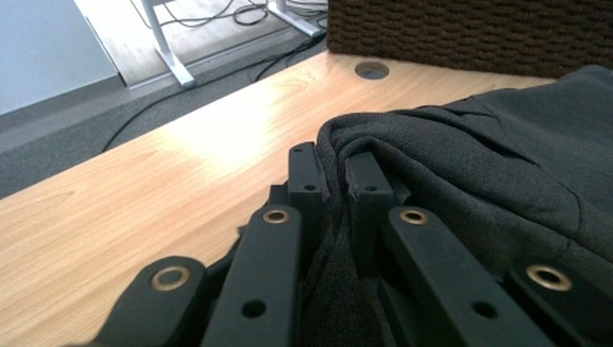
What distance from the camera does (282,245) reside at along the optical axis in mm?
68

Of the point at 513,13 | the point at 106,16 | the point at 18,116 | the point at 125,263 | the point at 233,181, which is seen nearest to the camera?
the point at 125,263

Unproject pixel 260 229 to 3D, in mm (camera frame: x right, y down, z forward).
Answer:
(-11, 13, 74)

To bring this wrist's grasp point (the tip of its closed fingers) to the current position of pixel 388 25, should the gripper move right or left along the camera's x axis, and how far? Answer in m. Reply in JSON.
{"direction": "right", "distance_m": 0.103}

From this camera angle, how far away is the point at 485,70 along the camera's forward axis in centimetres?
43.8

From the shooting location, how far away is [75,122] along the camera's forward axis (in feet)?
4.510

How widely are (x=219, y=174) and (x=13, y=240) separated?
20.1 centimetres

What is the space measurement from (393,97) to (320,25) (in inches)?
62.48

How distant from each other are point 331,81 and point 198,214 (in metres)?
0.256

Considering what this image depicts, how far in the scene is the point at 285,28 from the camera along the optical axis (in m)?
1.833

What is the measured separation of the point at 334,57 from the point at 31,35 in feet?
4.705

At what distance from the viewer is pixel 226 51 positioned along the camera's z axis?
1.700m

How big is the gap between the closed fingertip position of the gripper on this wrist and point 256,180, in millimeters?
232

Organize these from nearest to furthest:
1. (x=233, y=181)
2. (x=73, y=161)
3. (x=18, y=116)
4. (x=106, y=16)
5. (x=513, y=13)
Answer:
(x=233, y=181)
(x=513, y=13)
(x=73, y=161)
(x=18, y=116)
(x=106, y=16)

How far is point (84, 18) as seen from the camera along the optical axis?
1317 millimetres

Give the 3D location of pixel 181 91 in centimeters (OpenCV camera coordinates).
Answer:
(-59.4, -38.9, 148.4)

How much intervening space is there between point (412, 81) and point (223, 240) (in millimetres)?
326

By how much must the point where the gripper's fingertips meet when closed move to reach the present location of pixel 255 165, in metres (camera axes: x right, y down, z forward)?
(-0.067, -0.011, 0.236)

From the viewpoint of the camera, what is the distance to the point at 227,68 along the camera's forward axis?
1.595 m

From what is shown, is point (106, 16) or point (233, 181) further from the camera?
point (106, 16)

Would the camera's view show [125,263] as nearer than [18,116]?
Yes

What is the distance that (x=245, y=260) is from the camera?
6.3cm

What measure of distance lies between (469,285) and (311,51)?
174.9 centimetres

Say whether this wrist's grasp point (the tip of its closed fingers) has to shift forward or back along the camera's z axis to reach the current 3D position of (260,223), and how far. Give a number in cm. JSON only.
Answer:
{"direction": "back", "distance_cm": 3.6}

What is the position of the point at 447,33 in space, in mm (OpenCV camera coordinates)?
(188, -187, 416)

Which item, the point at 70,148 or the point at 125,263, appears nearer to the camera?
the point at 125,263

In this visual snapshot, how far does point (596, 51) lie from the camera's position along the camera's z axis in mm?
386
